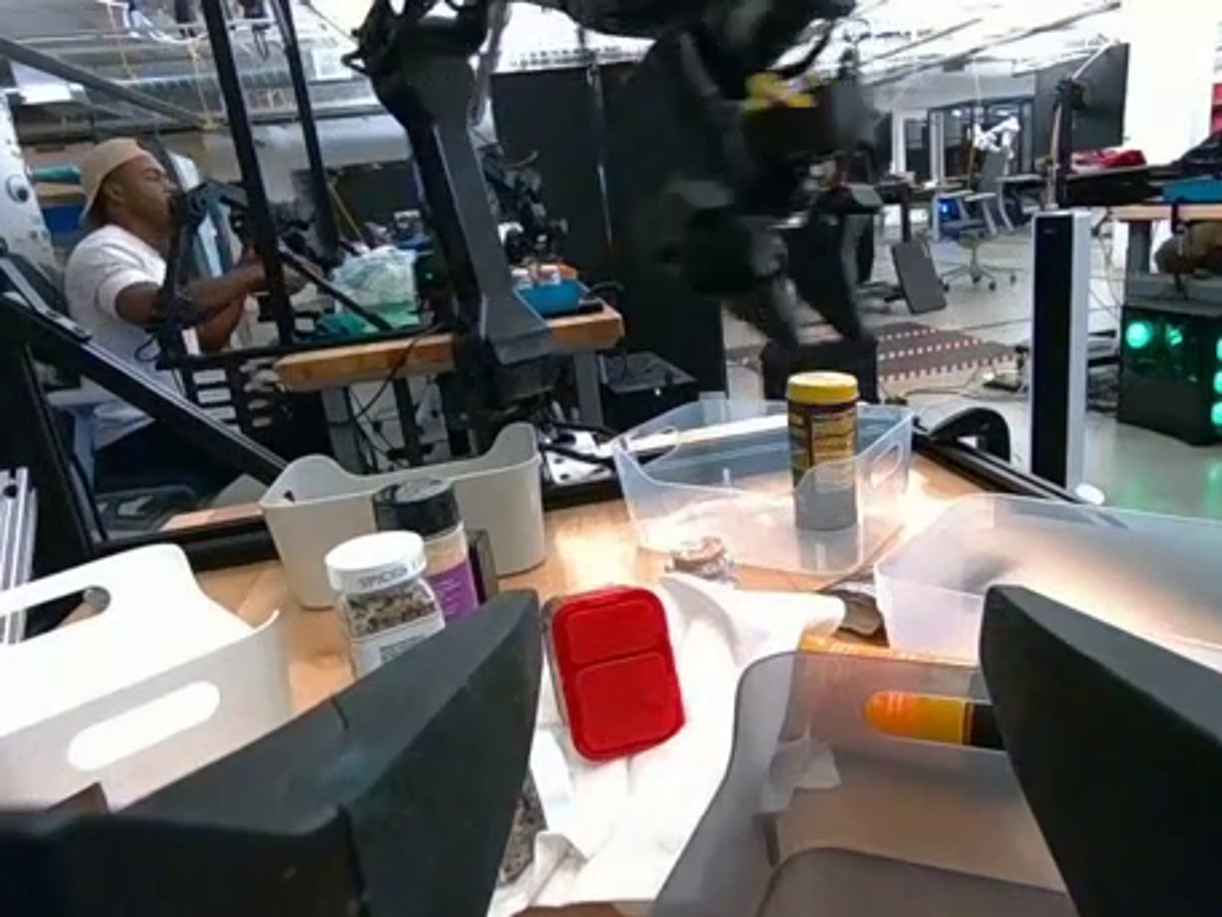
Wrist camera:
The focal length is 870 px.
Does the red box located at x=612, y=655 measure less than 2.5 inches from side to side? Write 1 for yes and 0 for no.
1
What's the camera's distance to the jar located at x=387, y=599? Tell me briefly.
I'd say 15.7 inches.
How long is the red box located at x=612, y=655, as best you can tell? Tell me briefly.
2.7 inches.
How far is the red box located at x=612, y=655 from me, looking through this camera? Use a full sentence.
The camera is 14.1 inches from the red box located at x=612, y=655.
